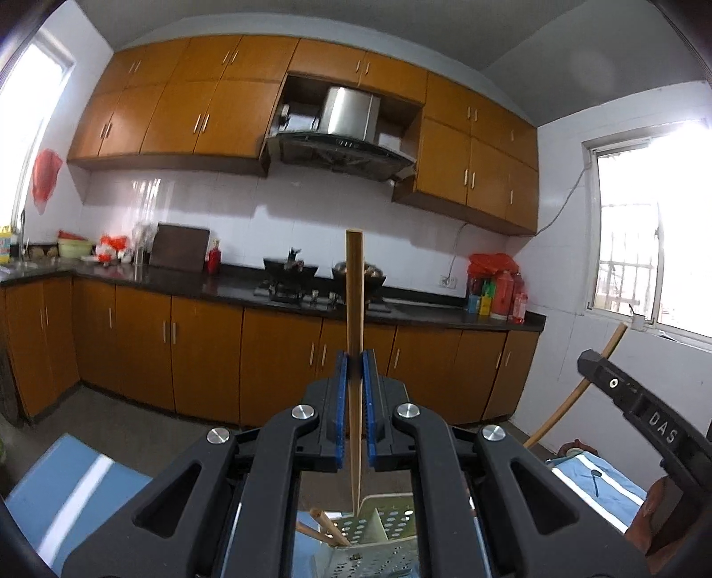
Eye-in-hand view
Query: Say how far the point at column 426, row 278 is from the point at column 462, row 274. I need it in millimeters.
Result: About 340 mm.
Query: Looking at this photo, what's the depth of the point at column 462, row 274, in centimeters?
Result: About 209 cm.
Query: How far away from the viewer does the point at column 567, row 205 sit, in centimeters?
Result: About 149 cm.
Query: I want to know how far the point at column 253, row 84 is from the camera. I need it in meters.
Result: About 1.23 m.
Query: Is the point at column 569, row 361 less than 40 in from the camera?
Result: Nope.
